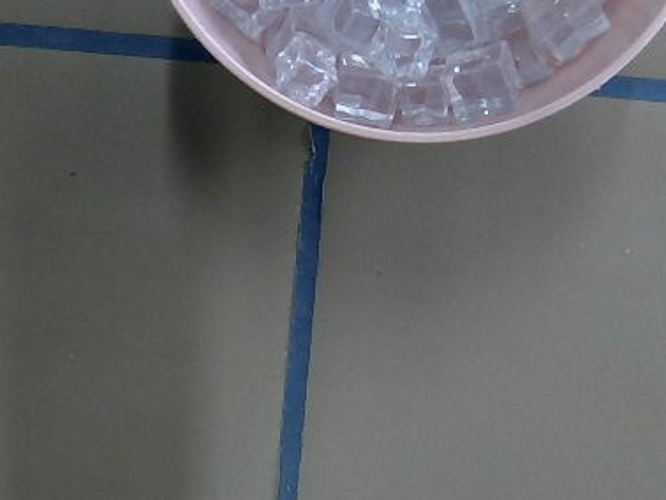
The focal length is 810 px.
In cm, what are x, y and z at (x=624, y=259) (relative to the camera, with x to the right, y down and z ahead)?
(13.4, 0.5, 37.7)

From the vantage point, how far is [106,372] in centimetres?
37.3

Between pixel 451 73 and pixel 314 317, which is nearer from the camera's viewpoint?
pixel 451 73

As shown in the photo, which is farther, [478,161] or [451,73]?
[478,161]

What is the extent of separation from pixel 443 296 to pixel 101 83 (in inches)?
7.25

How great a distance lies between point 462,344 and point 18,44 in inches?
9.63

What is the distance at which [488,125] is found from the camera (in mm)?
284

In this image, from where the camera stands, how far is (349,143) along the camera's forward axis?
1.233 ft

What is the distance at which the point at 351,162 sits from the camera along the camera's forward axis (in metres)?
0.376

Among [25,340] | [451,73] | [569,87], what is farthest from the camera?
[25,340]

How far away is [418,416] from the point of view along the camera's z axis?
0.375 metres

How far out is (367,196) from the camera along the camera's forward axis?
37.6 centimetres

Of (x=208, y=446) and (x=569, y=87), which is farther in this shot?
(x=208, y=446)

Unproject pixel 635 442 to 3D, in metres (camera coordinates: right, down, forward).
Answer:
(0.140, 0.090, 0.377)

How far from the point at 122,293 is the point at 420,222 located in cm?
14.1

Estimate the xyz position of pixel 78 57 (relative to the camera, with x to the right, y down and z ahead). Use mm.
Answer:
(-116, -88, 374)

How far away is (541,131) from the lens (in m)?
0.377

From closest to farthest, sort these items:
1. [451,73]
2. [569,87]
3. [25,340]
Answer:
[569,87]
[451,73]
[25,340]

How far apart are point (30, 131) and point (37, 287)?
0.072m

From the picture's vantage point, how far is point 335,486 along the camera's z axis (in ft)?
1.227

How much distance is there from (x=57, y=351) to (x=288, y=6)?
0.186 metres

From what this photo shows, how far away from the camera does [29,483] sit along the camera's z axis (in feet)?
1.219

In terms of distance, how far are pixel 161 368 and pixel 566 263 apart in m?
0.193
